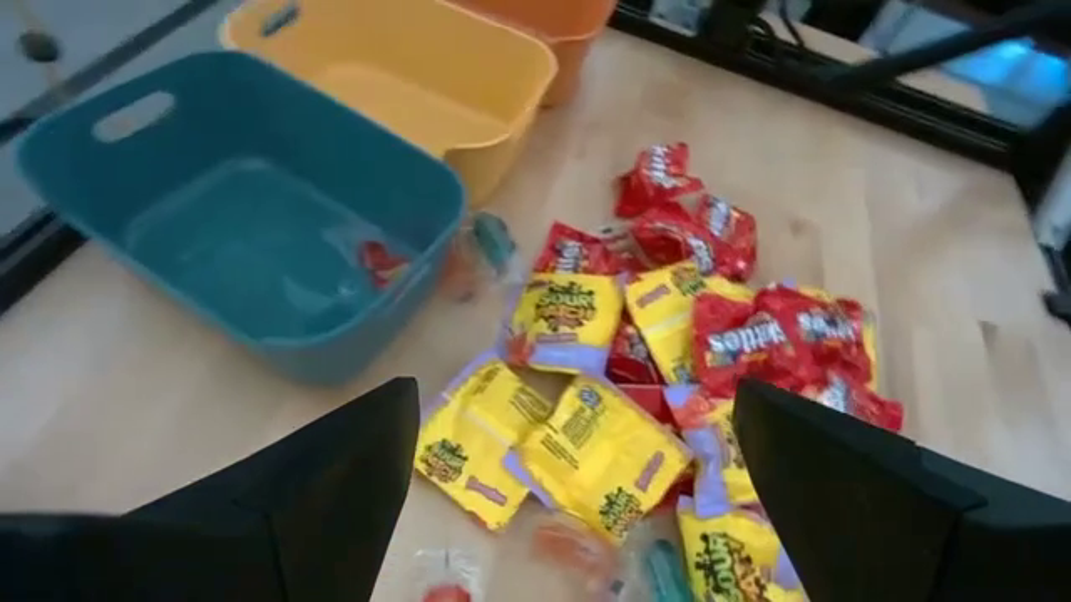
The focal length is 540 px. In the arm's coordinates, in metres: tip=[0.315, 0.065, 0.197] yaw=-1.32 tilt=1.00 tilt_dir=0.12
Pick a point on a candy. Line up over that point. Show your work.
Candy: pixel (489, 410)
Where the gripper would land: (483, 582)
Gap right in the image: about -0.004 m
Gap up in the image: about 0.086 m
Image right, in the arm's axes = (cos(yaw), sin(yaw)) = (cos(-1.32), sin(-1.32)) = (0.248, -0.969)
Image up, in the arm's axes = (-sin(yaw), cos(yaw)) = (0.969, 0.248)
Move = gap right * image right + gap up * image up = -0.004 * (0.248, -0.969) + 0.086 * (0.969, 0.248) = (0.082, 0.025) m
New position = tip + move = (0.315, 0.065) + (0.082, 0.025) = (0.397, 0.090) m
Distance to move = sqrt(0.082^2 + 0.025^2) = 0.086 m
Lined up before the move (within 0.02 m)? 0.086 >= 0.02, so no
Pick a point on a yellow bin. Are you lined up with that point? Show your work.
Yellow bin: pixel (444, 74)
Where the gripper would land: (483, 582)
Gap right in the image: about -0.061 m
Gap up in the image: about 0.374 m
Image right, in the arm's axes = (cos(yaw), sin(yaw)) = (cos(-1.32), sin(-1.32)) = (0.248, -0.969)
Image up, in the arm's axes = (-sin(yaw), cos(yaw)) = (0.969, 0.248)
Move = gap right * image right + gap up * image up = -0.061 * (0.248, -0.969) + 0.374 * (0.969, 0.248) = (0.347, 0.152) m
New position = tip + move = (0.315, 0.065) + (0.347, 0.152) = (0.662, 0.217) m
Distance to move = sqrt(0.347^2 + 0.152^2) = 0.379 m
Lined up (within 0.02 m)? 0.379 >= 0.02, so no
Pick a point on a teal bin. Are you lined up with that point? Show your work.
Teal bin: pixel (210, 168)
Where the gripper would land: (483, 582)
Gap right in the image: about -0.203 m
Gap up in the image: about 0.241 m
Image right, in the arm's axes = (cos(yaw), sin(yaw)) = (cos(-1.32), sin(-1.32)) = (0.248, -0.969)
Image up, in the arm's axes = (-sin(yaw), cos(yaw)) = (0.969, 0.248)
Move = gap right * image right + gap up * image up = -0.203 * (0.248, -0.969) + 0.241 * (0.969, 0.248) = (0.183, 0.256) m
New position = tip + move = (0.315, 0.065) + (0.183, 0.256) = (0.498, 0.321) m
Distance to move = sqrt(0.183^2 + 0.256^2) = 0.315 m
Lined up (within 0.02 m)? 0.315 >= 0.02, so no
